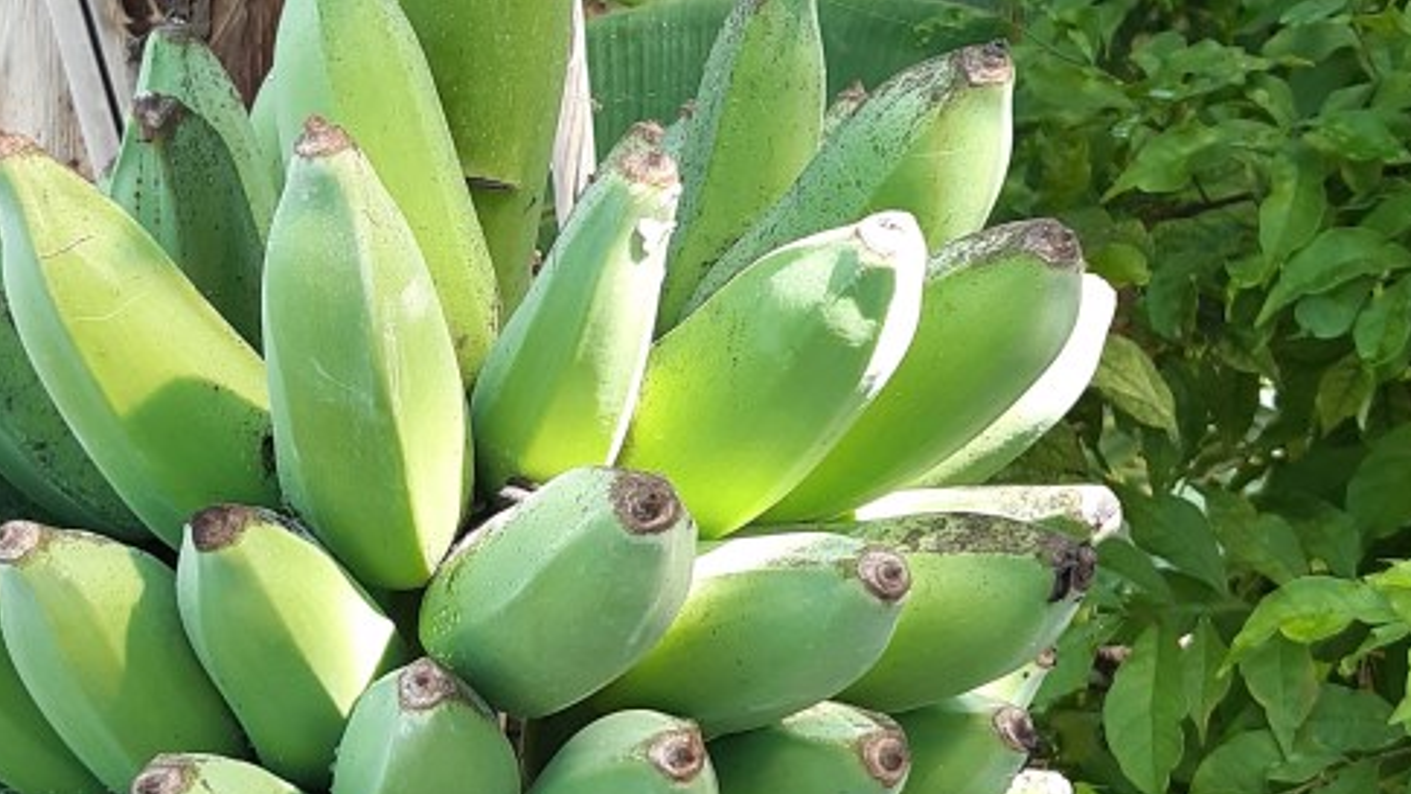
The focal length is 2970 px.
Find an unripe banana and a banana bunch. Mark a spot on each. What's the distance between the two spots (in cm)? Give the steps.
Unripe banana: pixel (362, 367), depth: about 78.6 cm
Banana bunch: pixel (414, 786), depth: about 77.5 cm
Difference in the image plane: about 11.0 cm
Depth difference = 78.6 - 77.5 = 1.1 cm
Straight-line distance = sqrt(difference in the image plane^2 + depth difference^2) = sqrt(11.0^2 + 1.1^2) = 11.1 cm
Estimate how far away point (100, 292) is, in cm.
81.0
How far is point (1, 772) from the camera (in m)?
0.86
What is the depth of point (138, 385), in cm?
83.4
